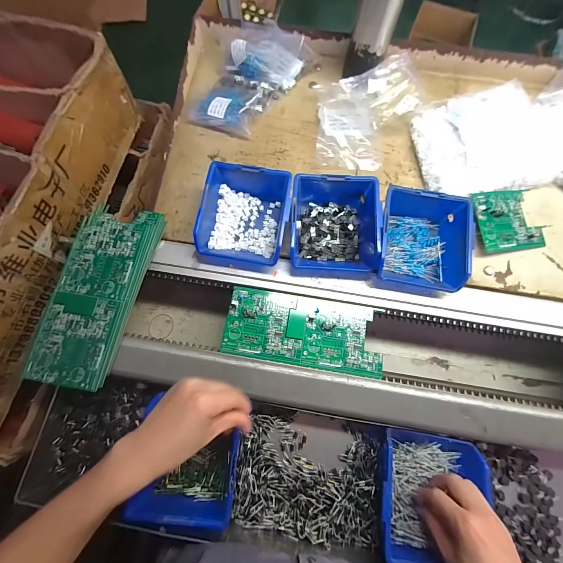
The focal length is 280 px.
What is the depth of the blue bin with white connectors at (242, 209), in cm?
40.9
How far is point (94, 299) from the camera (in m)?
0.364
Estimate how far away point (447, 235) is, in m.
0.374
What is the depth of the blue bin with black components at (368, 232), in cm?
40.6
